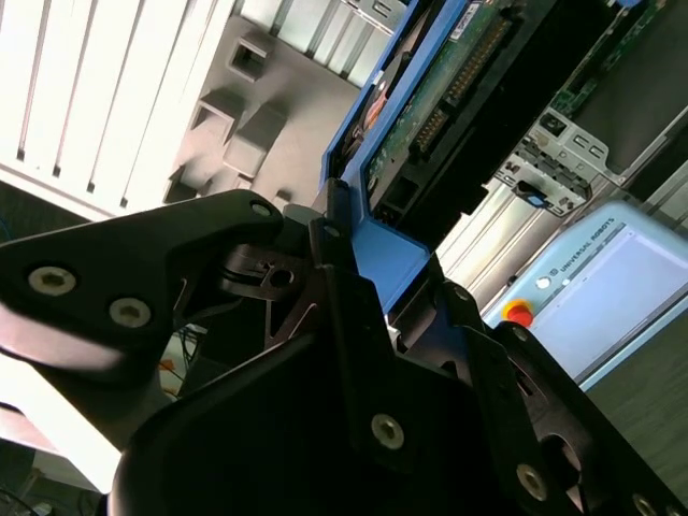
<question>Between the surface at 552,288 and the surface at 59,334, which is nearer the lens?</question>
<answer>The surface at 59,334.</answer>
<question>depth of the surface at 244,105</question>
<answer>44.3 cm.</answer>
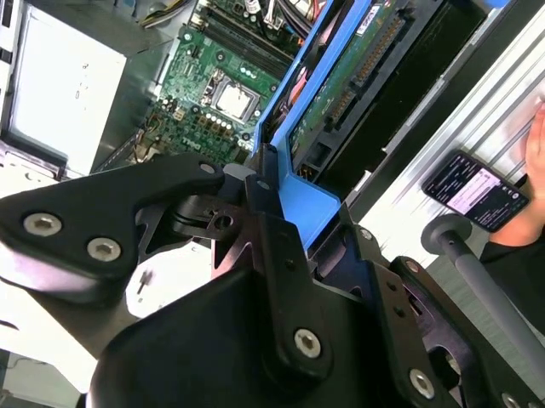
<question>Between the surface at 18,153 and the surface at 410,216, which is nearer the lens?</question>
<answer>The surface at 18,153.</answer>
<question>depth of the surface at 128,194</question>
<answer>8.3 cm.</answer>
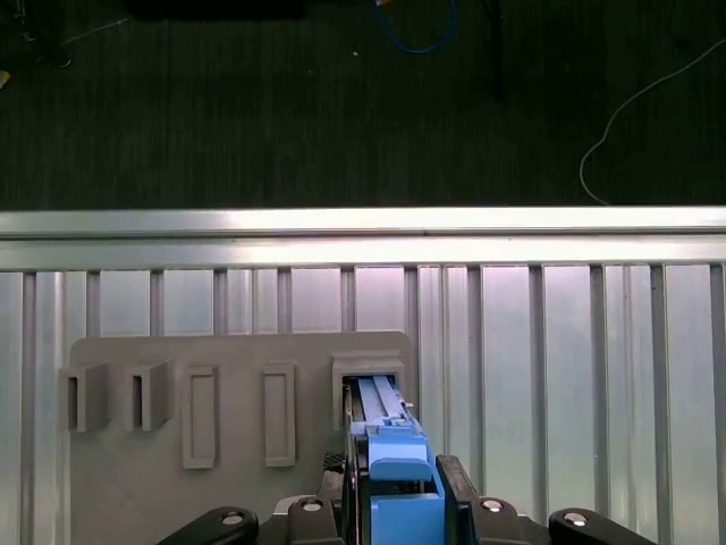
<question>Between the surface at 334,154 and the surface at 430,379, which is nearer the lens?</question>
<answer>The surface at 430,379.</answer>
<question>depth of the surface at 143,301</question>
<answer>27.7 cm.</answer>
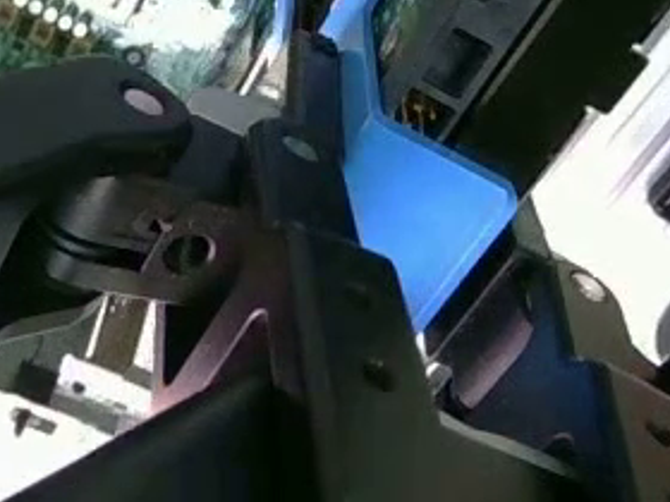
<question>Between the surface at 441,472 and the surface at 118,261, which is nearer the lens?</question>
<answer>The surface at 441,472.</answer>
<question>depth of the surface at 297,338</question>
<answer>8.3 cm.</answer>
